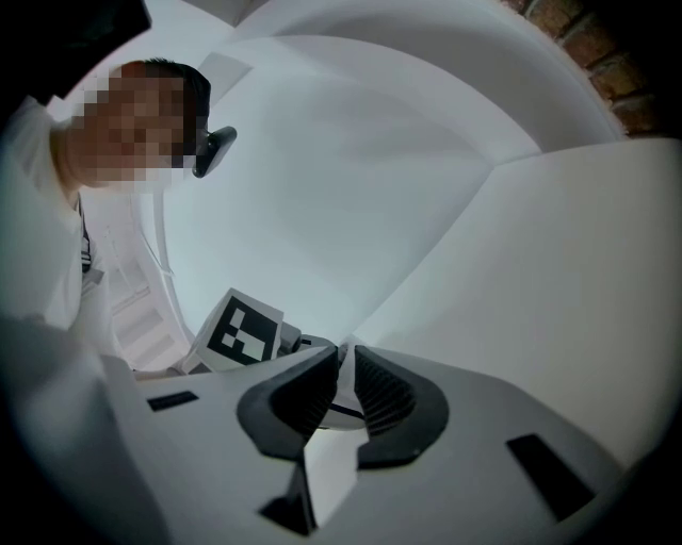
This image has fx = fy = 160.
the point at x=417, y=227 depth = 13 in
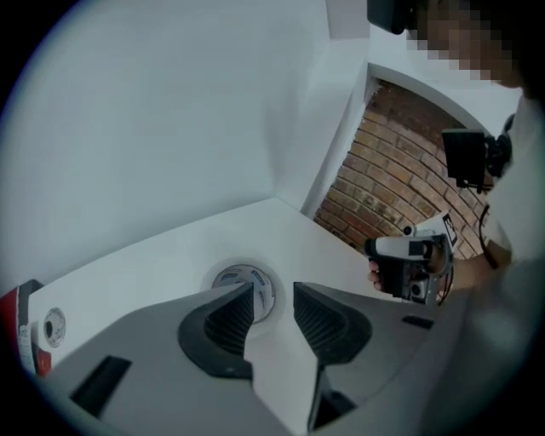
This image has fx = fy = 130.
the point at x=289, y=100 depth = 12 in
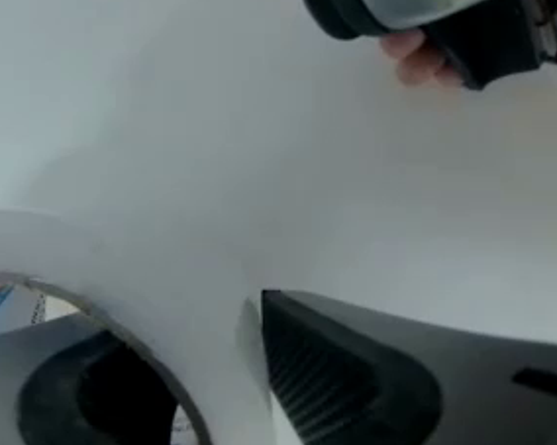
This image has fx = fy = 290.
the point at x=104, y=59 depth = 6 in
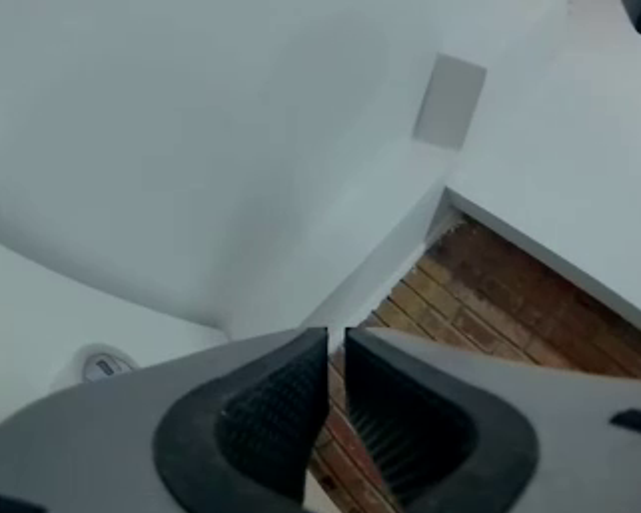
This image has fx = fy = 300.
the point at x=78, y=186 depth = 15 in
